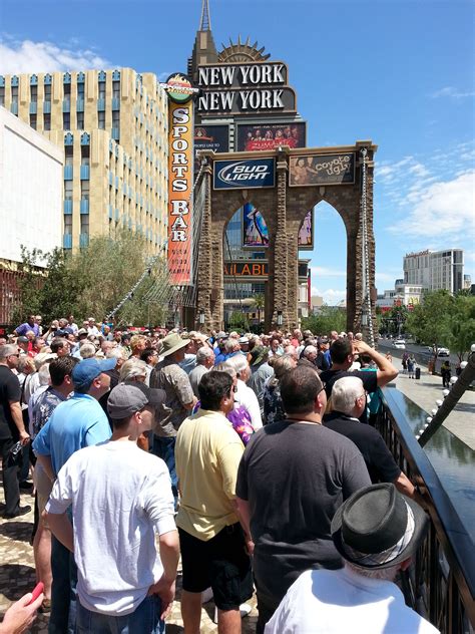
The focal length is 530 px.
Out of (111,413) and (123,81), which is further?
(123,81)

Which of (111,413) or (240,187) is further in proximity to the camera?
(240,187)

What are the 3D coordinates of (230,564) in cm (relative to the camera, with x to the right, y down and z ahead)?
(-4, 148, 316)

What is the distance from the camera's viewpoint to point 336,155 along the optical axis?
104 feet

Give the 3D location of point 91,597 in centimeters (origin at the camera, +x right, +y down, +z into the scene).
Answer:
(-67, 128, 242)

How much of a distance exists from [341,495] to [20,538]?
409cm

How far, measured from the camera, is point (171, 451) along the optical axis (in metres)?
5.48

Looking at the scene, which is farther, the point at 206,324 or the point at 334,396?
the point at 206,324

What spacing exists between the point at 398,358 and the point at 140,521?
220ft

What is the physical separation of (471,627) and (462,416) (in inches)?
934

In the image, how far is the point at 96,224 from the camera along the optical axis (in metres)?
49.1

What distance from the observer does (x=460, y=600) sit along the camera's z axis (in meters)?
2.07

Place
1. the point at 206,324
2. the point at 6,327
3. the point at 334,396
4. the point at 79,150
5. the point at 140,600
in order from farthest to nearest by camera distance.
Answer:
1. the point at 79,150
2. the point at 206,324
3. the point at 6,327
4. the point at 334,396
5. the point at 140,600

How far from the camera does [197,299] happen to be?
110 ft

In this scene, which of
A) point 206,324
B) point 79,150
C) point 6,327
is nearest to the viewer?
point 6,327

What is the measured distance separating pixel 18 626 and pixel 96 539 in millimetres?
795

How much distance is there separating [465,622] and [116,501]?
1.50 metres

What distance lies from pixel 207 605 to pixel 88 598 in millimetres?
1996

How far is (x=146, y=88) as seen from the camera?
198 ft

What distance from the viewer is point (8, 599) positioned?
4.05 m

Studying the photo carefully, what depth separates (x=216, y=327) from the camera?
110 feet

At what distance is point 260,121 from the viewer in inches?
2965

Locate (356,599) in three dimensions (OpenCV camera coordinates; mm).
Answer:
(326, 775, 1450)
